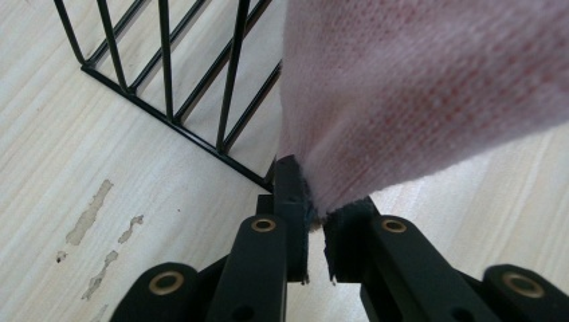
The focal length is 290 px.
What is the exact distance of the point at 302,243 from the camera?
8.3 cm

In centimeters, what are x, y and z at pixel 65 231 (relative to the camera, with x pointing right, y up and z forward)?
(-12.3, -3.9, 16.1)

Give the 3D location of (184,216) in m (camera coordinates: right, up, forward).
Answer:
(-0.056, -0.031, 0.164)

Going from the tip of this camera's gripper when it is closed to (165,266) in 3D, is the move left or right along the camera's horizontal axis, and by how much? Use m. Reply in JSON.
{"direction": "left", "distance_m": 0.035}

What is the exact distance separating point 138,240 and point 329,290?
0.359 ft

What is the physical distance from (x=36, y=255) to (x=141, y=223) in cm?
5.9

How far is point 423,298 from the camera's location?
0.163ft

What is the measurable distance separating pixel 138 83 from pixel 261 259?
15.4 cm

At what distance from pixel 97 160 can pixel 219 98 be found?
0.258 feet

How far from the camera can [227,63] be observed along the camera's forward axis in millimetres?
179

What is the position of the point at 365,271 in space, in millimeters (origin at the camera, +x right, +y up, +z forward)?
(22, -30, 79)

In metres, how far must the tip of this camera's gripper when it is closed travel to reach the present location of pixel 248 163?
0.064

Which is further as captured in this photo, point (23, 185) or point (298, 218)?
point (23, 185)

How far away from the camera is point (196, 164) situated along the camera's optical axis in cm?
16.8

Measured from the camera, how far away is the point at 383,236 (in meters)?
0.068

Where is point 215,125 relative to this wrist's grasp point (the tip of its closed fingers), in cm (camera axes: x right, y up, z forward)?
(-5.0, 2.9, 5.8)

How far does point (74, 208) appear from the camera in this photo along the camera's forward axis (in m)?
0.163

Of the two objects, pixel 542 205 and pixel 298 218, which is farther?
pixel 542 205

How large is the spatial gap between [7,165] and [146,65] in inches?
3.85

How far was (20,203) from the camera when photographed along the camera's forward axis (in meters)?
0.163

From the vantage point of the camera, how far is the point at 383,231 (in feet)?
0.232

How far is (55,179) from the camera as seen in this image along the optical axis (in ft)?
0.541

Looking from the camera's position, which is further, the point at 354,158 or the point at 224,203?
the point at 224,203

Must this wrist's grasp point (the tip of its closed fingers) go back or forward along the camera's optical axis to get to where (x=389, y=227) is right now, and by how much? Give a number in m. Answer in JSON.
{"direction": "back", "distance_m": 0.039}

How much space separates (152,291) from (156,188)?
121mm
